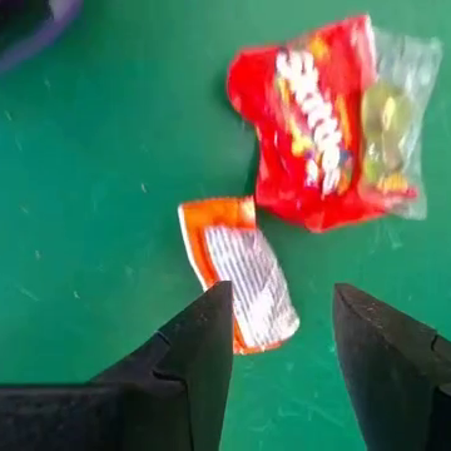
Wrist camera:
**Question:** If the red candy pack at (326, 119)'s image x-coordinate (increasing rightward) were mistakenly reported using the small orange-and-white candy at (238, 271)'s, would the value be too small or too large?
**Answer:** too small

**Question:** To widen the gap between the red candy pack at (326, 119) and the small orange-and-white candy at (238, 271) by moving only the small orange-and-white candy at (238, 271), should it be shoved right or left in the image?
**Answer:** left

